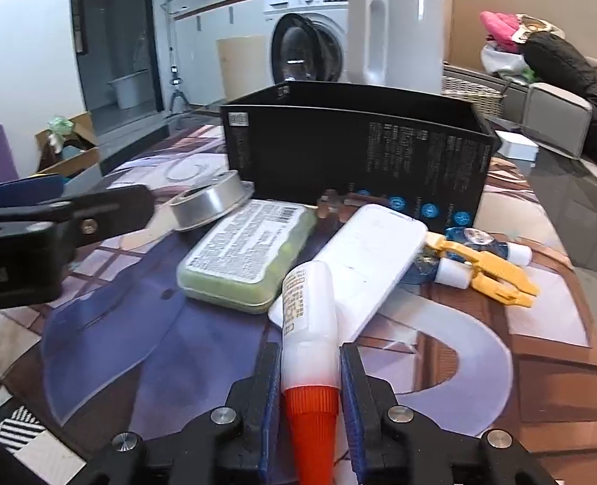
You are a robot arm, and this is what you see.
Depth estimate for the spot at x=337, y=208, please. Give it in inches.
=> about 7.4 in
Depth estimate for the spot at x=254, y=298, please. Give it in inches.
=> about 5.7 in
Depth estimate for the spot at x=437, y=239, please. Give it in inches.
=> about 6.3 in
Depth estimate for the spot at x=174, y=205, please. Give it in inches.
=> about 7.6 in
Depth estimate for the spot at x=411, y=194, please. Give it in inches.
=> about 7.5 in
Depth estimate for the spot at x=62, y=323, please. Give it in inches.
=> about 5.8 in
